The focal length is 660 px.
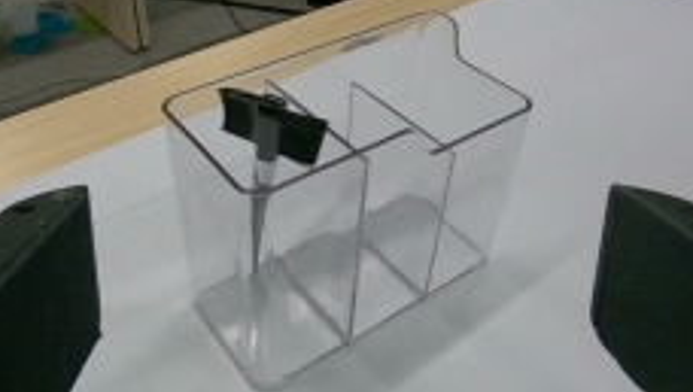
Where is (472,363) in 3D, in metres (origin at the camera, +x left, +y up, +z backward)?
(-0.050, -0.066, -0.269)

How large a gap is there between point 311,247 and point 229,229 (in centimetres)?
2.7

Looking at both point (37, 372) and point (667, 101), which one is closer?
point (37, 372)

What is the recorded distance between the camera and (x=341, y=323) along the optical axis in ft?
0.84

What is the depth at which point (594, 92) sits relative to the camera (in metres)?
0.43

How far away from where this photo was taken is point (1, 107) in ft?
5.12

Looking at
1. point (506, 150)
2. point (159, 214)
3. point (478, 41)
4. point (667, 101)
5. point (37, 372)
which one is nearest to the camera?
point (37, 372)

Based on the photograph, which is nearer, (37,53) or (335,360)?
(335,360)

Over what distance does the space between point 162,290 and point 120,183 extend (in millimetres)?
82

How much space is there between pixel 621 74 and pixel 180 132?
1.111 feet

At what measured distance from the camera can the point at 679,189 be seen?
35.9 cm

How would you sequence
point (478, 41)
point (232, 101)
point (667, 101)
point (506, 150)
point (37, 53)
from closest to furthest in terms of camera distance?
1. point (232, 101)
2. point (506, 150)
3. point (667, 101)
4. point (478, 41)
5. point (37, 53)

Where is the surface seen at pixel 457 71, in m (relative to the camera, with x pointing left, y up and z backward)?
(-0.046, 0.052, -0.279)

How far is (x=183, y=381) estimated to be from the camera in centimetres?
25.3

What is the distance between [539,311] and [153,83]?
304 millimetres

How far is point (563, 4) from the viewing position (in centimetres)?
52.5

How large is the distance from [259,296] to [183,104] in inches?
2.77

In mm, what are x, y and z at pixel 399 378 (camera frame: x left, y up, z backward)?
(-20, -71, -262)

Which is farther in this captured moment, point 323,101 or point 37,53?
point 37,53

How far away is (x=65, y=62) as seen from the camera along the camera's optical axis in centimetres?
173.0

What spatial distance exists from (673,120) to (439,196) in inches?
9.08

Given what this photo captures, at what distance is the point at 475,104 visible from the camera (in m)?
0.28

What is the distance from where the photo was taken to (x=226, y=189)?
0.642ft
